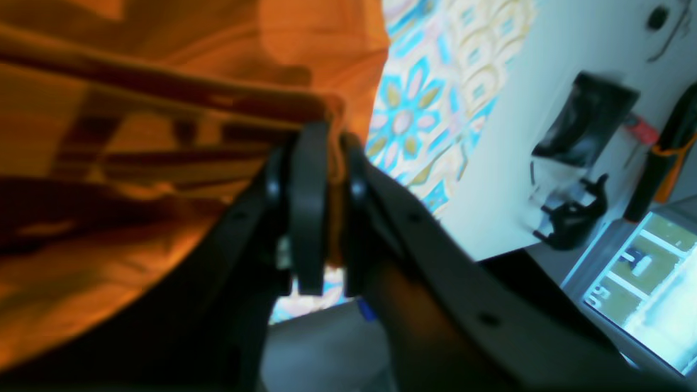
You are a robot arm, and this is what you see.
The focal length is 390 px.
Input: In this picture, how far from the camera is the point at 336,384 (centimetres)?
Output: 106.7 cm
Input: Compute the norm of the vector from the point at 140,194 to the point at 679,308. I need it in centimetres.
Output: 181.3 cm
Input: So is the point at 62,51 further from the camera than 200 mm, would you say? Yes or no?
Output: no
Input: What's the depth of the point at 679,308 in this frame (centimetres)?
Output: 142.2 cm
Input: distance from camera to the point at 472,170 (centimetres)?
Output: 30.8 cm
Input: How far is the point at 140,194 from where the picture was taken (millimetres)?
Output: 140 mm
